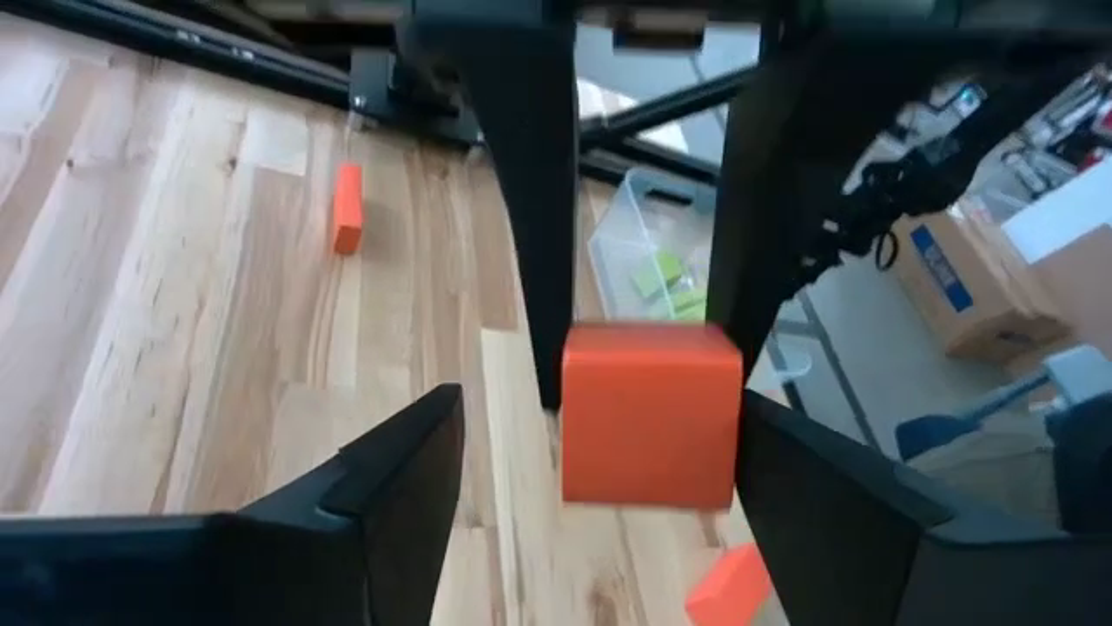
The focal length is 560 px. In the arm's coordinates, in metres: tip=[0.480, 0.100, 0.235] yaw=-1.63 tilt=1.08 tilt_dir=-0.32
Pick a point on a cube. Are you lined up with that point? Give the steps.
Cube: at (652, 409)
Spot straight below the gripper: (611, 415)
Error right in the image ≈ 0.000 m
Error up in the image ≈ -0.005 m
Image right, in the arm's axes = (cos(yaw), sin(yaw)) = (cos(-1.63), sin(-1.63)) = (-0.059, -0.998)
Image up, in the arm's axes = (-sin(yaw), cos(yaw)) = (0.998, -0.059)
Move = error right * image right + error up * image up = 0.000 * (-0.059, -0.998) + (-0.005) * (0.998, -0.059) = (-0.005, 0.000) m
Target = tip + move = (0.480, 0.100) + (-0.005, 0.000) = (0.475, 0.100) m
Distance to move = sqrt((-0.005)^2 + 0.000^2) = 0.005 m
Lined up (within 0.02 m)? 0.005 < 0.02, so yes
